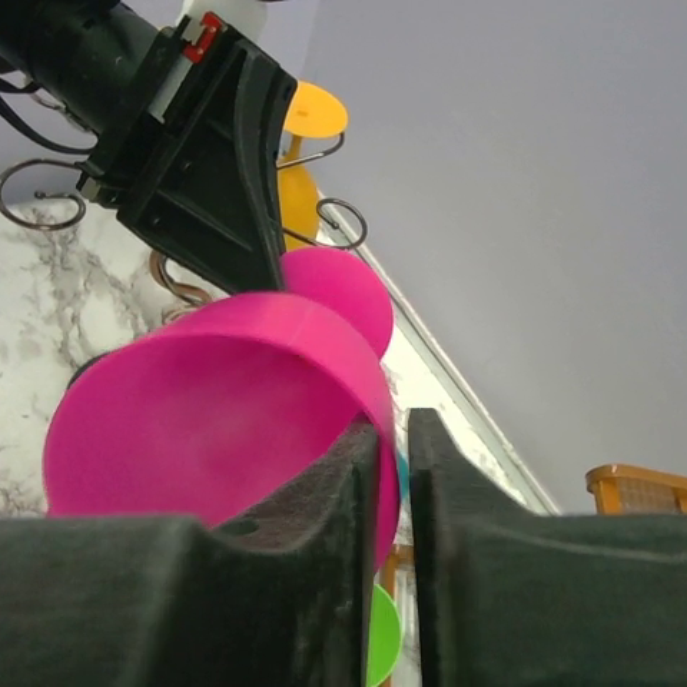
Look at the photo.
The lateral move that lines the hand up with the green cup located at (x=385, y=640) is 0.022 m left.
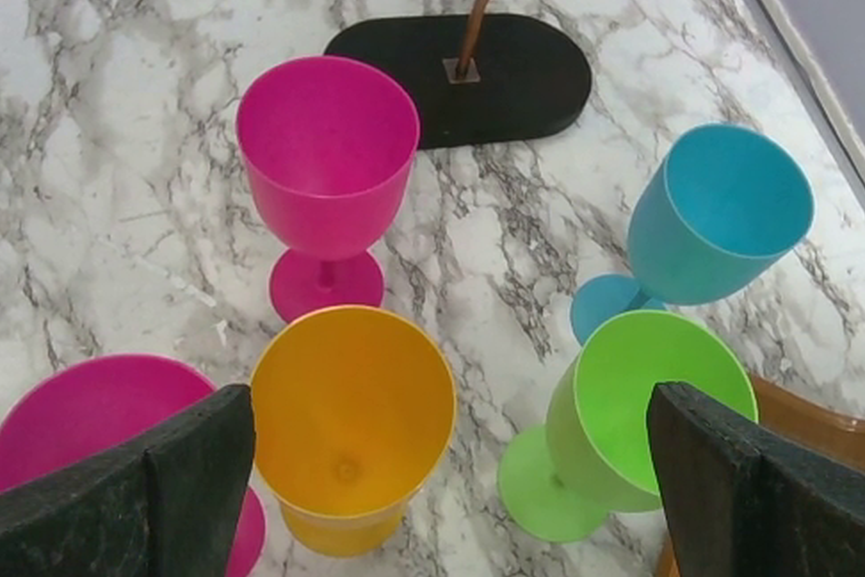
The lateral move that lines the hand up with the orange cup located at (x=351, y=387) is 0.053 m left.
